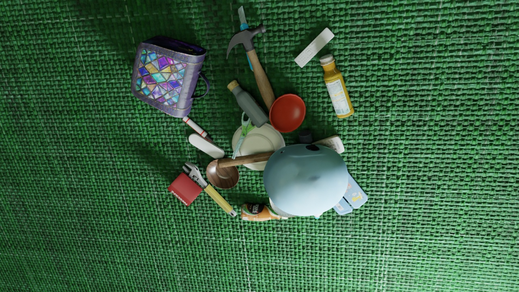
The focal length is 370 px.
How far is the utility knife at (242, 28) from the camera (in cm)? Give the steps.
Opposite edges: (238, 8), (252, 70)
Physical size parallel to the image plane ≈ 18.8 cm
Size in pixels = √((252 − 238)² + (70 − 8)²) = 64 px
Distance = focal length × physical size / size in pixels = 370 × 18.8 / 64 = 108.7 cm
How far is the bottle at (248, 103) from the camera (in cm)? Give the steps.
Opposite edges: (230, 82), (264, 124)
Physical size parallel to the image plane ≈ 16.6 cm
Size in pixels = √((264 − 230)² + (124 − 82)²) = 54 px
Distance = focal length × physical size / size in pixels = 370 × 16.6 / 54 = 113.7 cm
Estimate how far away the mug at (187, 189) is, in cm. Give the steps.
Opposite edges: (174, 180), (195, 198)
Physical size parallel to the image plane ≈ 10.2 cm
Size in pixels = √((195 − 174)² + (198 − 180)²) = 28 px
Distance = focal length × physical size / size in pixels = 370 × 10.2 / 28 = 134.8 cm
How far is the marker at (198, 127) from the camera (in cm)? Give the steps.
Opposite edges: (183, 117), (213, 142)
Physical size parallel to the image plane ≈ 13.2 cm
Size in pixels = √((213 − 183)² + (142 − 117)²) = 39 px
Distance = focal length × physical size / size in pixels = 370 × 13.2 / 39 = 125.2 cm
